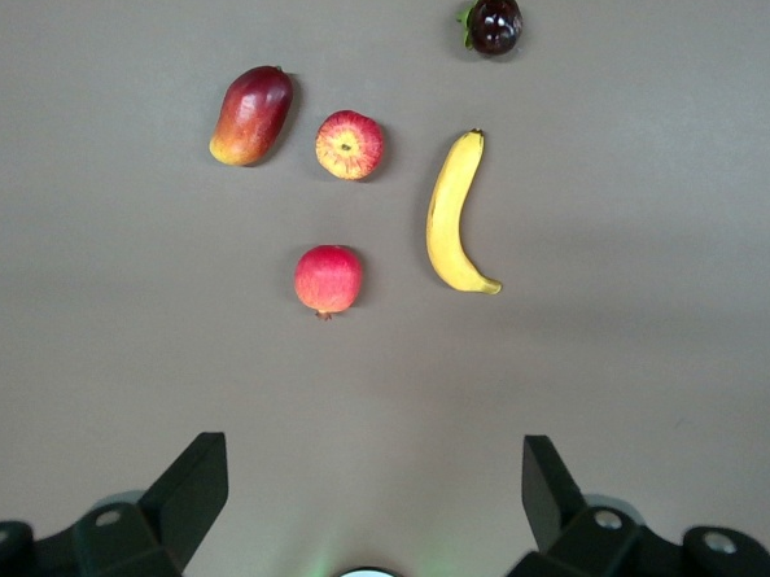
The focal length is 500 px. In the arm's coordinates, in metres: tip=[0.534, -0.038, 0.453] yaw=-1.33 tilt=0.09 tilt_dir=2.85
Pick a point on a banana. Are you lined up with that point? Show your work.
Banana: at (451, 265)
Spot straight below the gripper: (415, 259)
Gap right in the image ≈ 0.043 m
Gap up in the image ≈ -0.002 m
Image right, in the arm's axes = (cos(yaw), sin(yaw)) = (cos(-1.33), sin(-1.33)) = (0.238, -0.971)
Image up, in the arm's axes = (-sin(yaw), cos(yaw)) = (0.971, 0.238)
Move = gap right · image right + gap up · image up = 0.043 · (0.238, -0.971) + (-0.002) · (0.971, 0.238) = (0.008, -0.042) m
Goal = tip + move = (0.534, -0.038) + (0.008, -0.042) = (0.542, -0.080) m
Length of the move = √(0.008² + (-0.042)²) = 0.043 m
Lined up (within 0.02 m)? 0.043 ≥ 0.02, so no
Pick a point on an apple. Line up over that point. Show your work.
Apple: at (348, 141)
Spot straight below the gripper: (415, 259)
Gap right in the image ≈ -0.067 m
Gap up in the image ≈ 0.136 m
Image right, in the arm's axes = (cos(yaw), sin(yaw)) = (cos(-1.33), sin(-1.33)) = (0.238, -0.971)
Image up, in the arm's axes = (-sin(yaw), cos(yaw)) = (0.971, 0.238)
Move = gap right · image right + gap up · image up = -0.067 · (0.238, -0.971) + 0.136 · (0.971, 0.238) = (0.116, 0.097) m
Goal = tip + move = (0.534, -0.038) + (0.116, 0.097) = (0.650, 0.059) m
Length of the move = √(0.116² + 0.097²) = 0.151 m
Lined up to begin with (within 0.02 m)? 0.151 ≥ 0.02, so no
